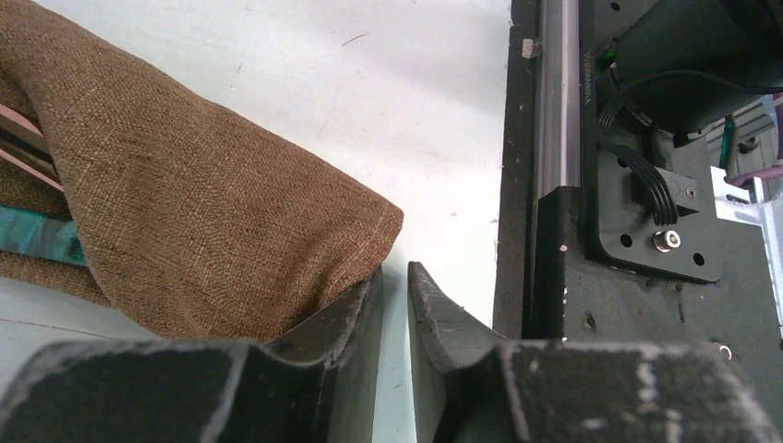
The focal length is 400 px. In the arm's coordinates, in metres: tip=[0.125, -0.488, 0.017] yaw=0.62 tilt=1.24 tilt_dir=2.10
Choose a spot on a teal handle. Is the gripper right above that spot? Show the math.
Teal handle: at (36, 235)
Going straight down, the gripper lands at: (384, 274)
Gap right in the image ≈ -0.106 m
Gap up in the image ≈ 0.000 m
Image right, in the arm's axes = (cos(yaw), sin(yaw)) = (cos(0.62), sin(0.62)) = (0.814, 0.581)
Image up, in the arm's axes = (-sin(yaw), cos(yaw)) = (-0.581, 0.814)
Move = gap right × image right + gap up × image up = -0.106 × (0.814, 0.581) + 0.000 × (-0.581, 0.814) = (-0.086, -0.062) m
New position = tip + move = (0.125, -0.488) + (-0.086, -0.062) = (0.039, -0.550) m
Distance to move = √((-0.086)² + (-0.062)²) = 0.106 m
Lined up (within 0.02 m)? 0.106 ≥ 0.02, so no
